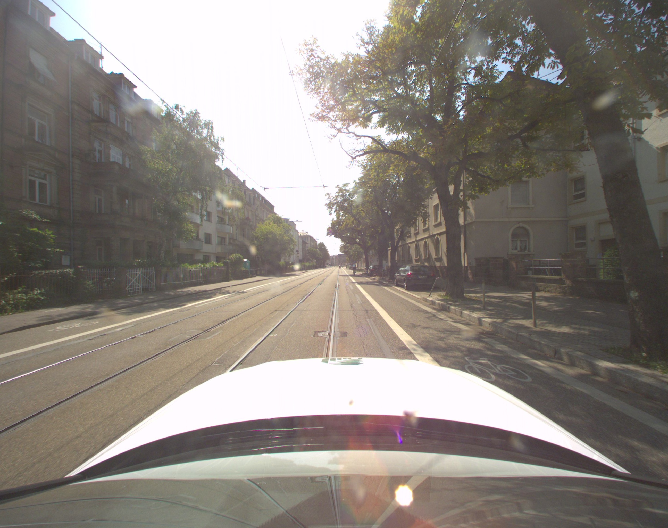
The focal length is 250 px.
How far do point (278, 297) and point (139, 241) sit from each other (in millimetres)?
14880

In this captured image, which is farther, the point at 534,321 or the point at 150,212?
the point at 150,212

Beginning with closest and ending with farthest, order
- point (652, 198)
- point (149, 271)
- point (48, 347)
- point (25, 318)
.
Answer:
point (48, 347), point (25, 318), point (652, 198), point (149, 271)

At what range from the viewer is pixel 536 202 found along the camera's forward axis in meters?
16.1

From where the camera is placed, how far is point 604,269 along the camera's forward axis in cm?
851

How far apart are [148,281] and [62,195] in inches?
308

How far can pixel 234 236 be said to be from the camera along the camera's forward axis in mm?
41106

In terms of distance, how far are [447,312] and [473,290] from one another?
5.07 metres

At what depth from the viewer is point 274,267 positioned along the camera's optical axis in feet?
142

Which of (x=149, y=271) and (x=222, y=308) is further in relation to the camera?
(x=149, y=271)

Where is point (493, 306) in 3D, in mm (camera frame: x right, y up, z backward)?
(4982, -1387, -8053)

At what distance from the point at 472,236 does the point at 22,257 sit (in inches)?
887

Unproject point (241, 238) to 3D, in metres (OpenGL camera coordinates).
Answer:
(-16.99, 4.16, -43.83)

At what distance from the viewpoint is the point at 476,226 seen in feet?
52.9

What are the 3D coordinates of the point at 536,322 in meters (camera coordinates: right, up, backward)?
(4.38, -1.30, -5.54)

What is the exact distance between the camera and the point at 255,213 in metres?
51.7

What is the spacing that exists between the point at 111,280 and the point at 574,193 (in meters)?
27.6

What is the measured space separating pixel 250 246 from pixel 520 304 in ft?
134

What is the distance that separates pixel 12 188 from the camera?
43.6ft

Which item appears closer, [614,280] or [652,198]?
[614,280]

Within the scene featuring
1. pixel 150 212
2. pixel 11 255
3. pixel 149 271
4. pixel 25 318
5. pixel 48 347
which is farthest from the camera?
pixel 150 212

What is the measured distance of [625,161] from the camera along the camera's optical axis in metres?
3.91

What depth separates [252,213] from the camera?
163ft
